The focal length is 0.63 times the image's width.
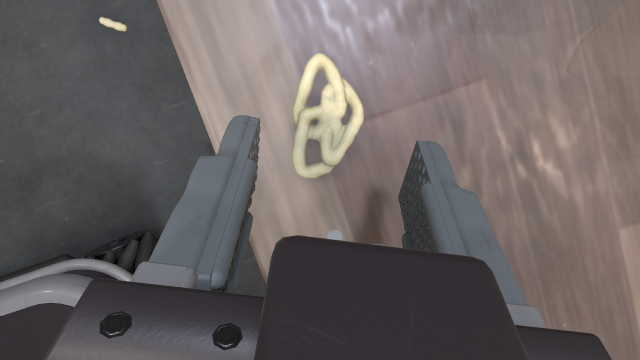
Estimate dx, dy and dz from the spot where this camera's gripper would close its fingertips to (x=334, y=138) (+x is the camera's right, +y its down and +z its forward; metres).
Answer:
(0.002, -0.014, 0.056)

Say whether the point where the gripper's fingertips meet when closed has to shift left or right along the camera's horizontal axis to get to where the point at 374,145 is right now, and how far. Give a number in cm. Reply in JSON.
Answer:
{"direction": "right", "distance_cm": 2.5}

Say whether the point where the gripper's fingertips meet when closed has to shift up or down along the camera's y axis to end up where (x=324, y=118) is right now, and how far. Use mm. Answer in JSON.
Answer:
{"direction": "up", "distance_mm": 24}

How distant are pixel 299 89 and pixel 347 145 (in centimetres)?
3.8

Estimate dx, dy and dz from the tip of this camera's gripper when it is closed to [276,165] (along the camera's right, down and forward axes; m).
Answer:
(-0.029, 0.000, 0.068)

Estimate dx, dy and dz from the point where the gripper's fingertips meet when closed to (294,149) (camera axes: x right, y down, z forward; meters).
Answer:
(-0.019, -0.008, 0.056)

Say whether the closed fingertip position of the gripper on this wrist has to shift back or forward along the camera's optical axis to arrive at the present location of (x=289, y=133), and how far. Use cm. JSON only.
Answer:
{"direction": "forward", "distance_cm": 6.6}

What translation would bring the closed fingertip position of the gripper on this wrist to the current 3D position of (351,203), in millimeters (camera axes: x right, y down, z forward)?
(13, 21, 73)

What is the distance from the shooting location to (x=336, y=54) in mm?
218

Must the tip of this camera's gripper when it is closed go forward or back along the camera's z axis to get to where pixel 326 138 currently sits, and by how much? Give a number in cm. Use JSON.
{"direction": "forward", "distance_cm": 5.3}

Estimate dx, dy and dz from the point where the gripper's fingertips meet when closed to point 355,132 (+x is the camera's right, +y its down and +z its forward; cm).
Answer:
(1.3, -1.7, 5.4)

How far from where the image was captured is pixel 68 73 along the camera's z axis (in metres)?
0.74

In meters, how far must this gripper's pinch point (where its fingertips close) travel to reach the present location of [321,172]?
0.06

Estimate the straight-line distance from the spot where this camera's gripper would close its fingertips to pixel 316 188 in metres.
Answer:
0.07

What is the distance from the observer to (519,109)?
22.5 centimetres

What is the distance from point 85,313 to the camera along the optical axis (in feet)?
0.21

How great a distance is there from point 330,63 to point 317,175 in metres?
0.06

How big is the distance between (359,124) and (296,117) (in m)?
0.03

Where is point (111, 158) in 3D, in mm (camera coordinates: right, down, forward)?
(-393, -41, 765)

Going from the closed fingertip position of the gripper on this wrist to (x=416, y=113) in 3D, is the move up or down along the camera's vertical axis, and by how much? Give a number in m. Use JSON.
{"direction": "up", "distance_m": 0.029}
